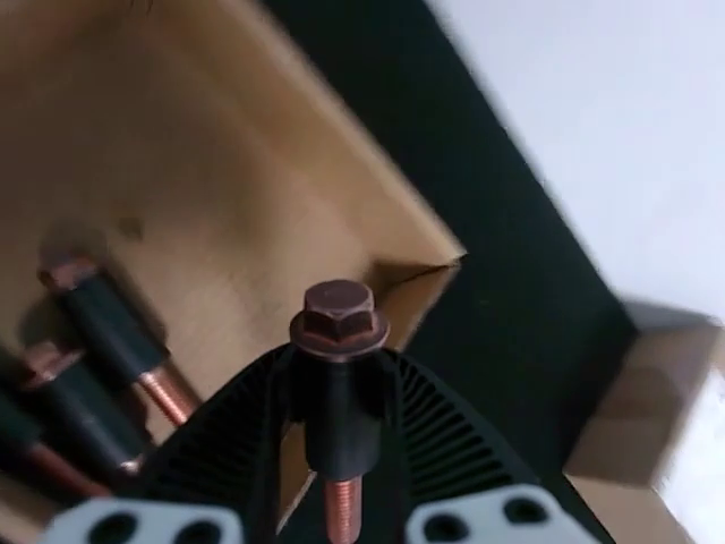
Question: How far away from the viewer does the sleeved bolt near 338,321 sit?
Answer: ~11 centimeters

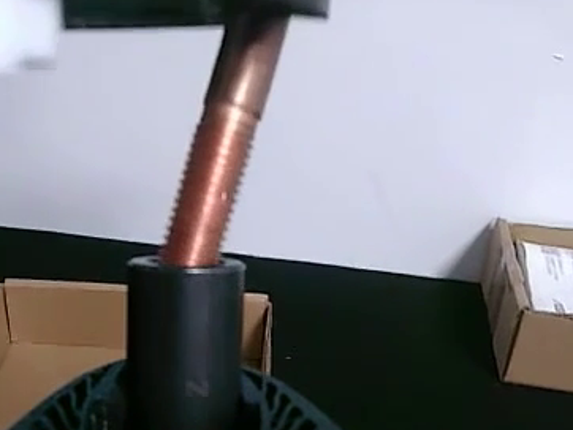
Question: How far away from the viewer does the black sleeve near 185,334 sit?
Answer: ~11 centimeters

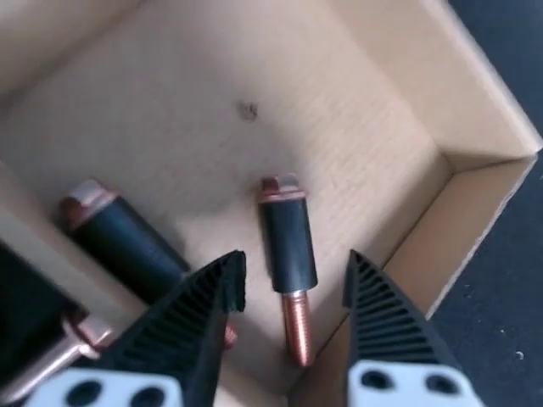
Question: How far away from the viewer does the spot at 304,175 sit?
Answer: ~18 centimeters

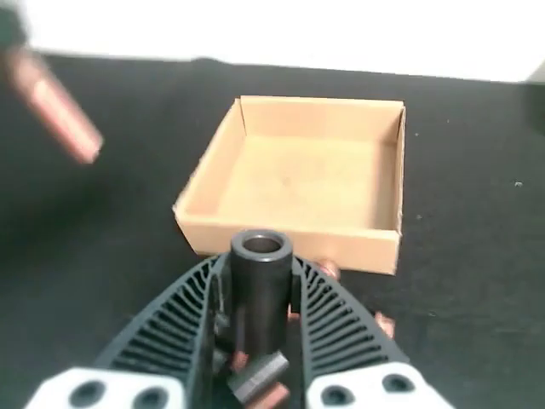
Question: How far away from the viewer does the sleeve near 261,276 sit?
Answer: ~12 centimeters

